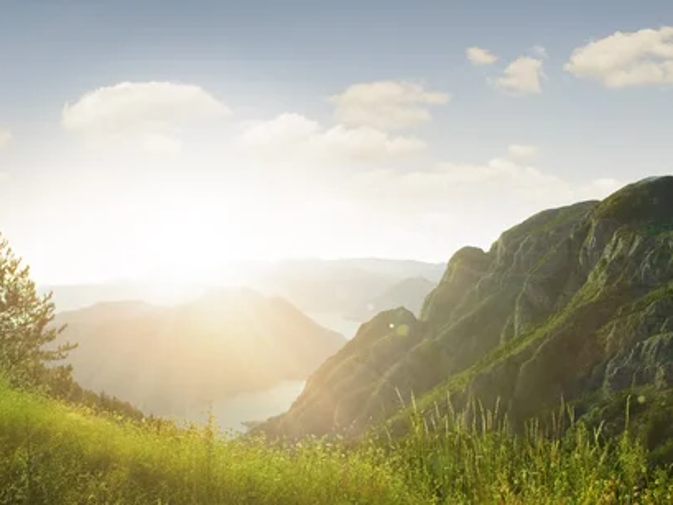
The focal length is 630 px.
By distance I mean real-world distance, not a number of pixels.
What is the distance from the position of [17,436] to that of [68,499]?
400cm

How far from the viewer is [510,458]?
12.0m

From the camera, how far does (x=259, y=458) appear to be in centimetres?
1182

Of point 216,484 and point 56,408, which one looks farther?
point 56,408

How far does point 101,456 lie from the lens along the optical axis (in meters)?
11.5

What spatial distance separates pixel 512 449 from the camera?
11513 mm

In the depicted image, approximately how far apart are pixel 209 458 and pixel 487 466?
4.68 m

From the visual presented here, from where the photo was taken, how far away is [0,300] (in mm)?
41804

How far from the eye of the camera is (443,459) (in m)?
11.1

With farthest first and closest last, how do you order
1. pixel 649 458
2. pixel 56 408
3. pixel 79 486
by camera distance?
1. pixel 649 458
2. pixel 56 408
3. pixel 79 486

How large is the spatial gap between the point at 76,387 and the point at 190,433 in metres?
35.6

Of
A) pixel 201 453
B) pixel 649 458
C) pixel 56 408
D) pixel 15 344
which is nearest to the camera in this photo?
pixel 201 453

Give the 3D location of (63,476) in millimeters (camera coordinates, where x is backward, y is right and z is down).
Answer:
(-9859, -4059, 3350)

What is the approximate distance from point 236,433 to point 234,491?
4.19 meters

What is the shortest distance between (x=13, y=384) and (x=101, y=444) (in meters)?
8.98

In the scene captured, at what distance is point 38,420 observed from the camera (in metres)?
13.3

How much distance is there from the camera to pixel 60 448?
1137cm

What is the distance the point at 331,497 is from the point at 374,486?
0.78 meters

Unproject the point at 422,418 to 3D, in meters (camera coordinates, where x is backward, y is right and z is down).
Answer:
(-11.62, 1.60, 3.08)

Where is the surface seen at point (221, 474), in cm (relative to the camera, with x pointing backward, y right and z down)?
(-1057, -187, 364)

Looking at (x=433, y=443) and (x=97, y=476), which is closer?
(x=97, y=476)

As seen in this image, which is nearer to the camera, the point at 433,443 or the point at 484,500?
the point at 484,500

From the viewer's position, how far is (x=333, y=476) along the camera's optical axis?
1075 cm
